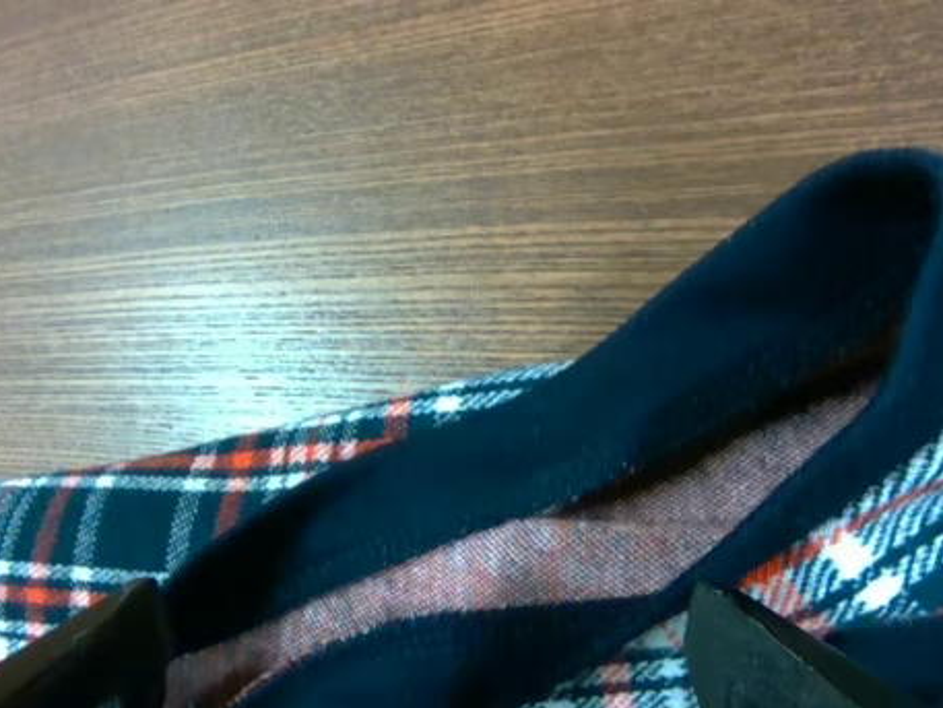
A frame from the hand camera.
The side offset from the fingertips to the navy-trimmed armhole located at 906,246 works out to 76 mm to the right.
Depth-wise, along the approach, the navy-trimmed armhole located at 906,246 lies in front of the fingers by 37 mm.
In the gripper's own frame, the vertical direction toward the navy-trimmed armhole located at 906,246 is up.
